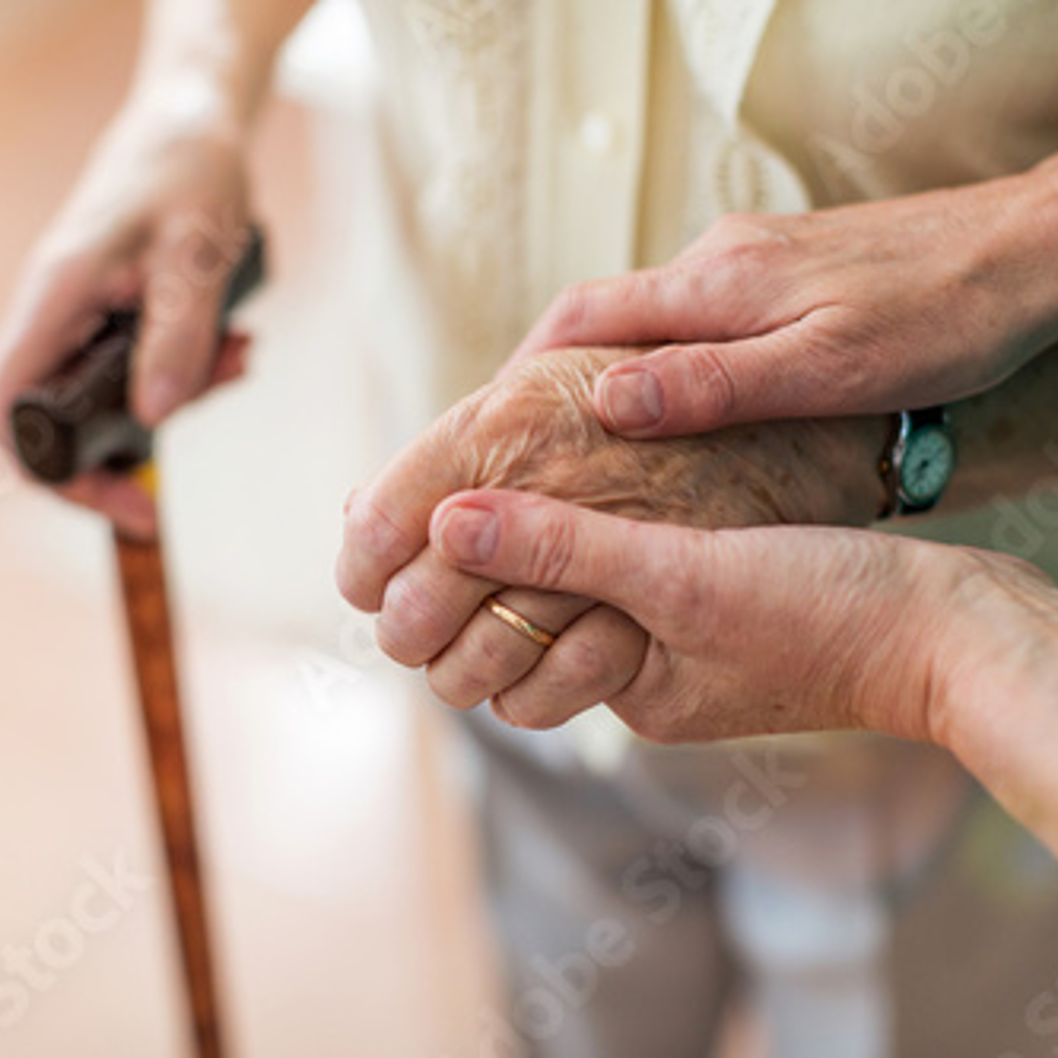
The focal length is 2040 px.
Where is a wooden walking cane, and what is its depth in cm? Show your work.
Location: (122, 446)
Opposite edges: (103, 325), (204, 1056)
Apparent span = sqrt((204 - 103)^2 + (1056 - 325)^2) = 738 px
Physical span: about 23.0 cm
Depth = focal length * physical span / apparent span = 2040 * 23.0 / 738 = 63.6 cm
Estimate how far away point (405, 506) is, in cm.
49.0
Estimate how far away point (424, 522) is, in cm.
49.2
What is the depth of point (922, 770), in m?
0.736
